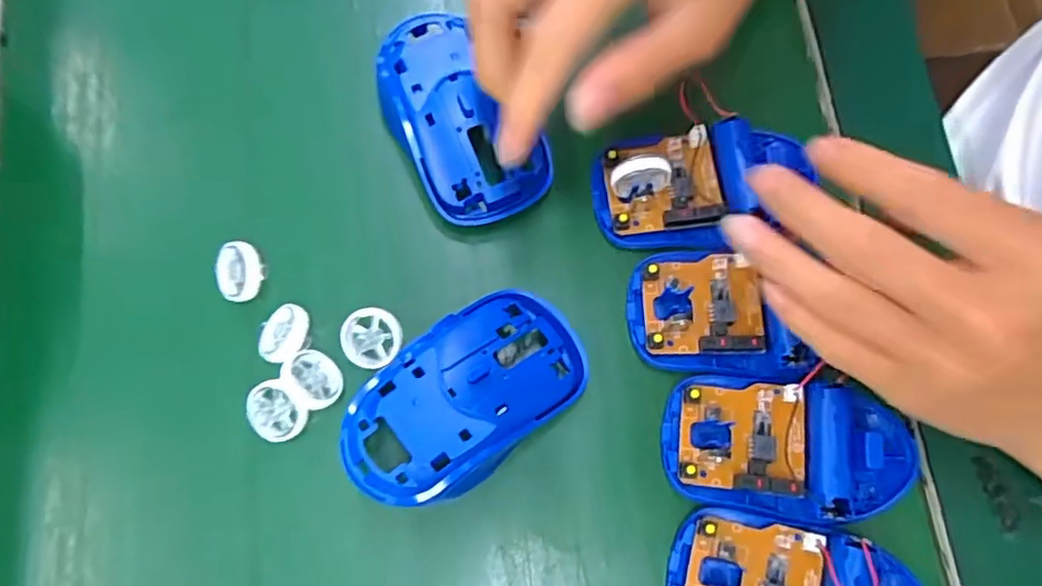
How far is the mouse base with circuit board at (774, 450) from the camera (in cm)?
26.0
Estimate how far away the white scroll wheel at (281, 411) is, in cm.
26.8
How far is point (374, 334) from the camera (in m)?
0.273
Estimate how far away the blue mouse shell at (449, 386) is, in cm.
26.0
